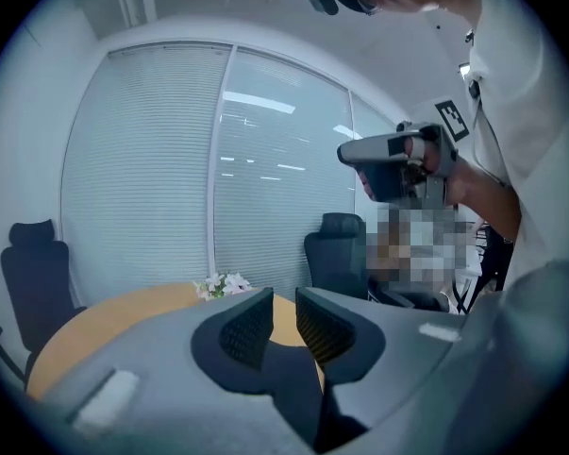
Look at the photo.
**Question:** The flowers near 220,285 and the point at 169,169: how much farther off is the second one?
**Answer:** Close to 0.123 m.

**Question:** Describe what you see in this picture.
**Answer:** I see an office-like room with a round wooden-edged table, white flowers, black chairs, glass panels with blinds, and someone's hand holding a grey device on the right, with my dark gripper jaws in front.

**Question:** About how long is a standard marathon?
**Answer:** About 42 kilometres.

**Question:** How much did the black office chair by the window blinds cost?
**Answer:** I can't tell what the chair cost from a photo.

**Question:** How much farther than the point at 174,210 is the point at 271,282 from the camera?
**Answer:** Looks like 0.280 m.

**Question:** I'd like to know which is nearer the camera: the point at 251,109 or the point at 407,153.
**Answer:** The point at 407,153 is in front.

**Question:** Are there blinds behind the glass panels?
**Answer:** Yes, the glass panels have closed horizontal blinds.

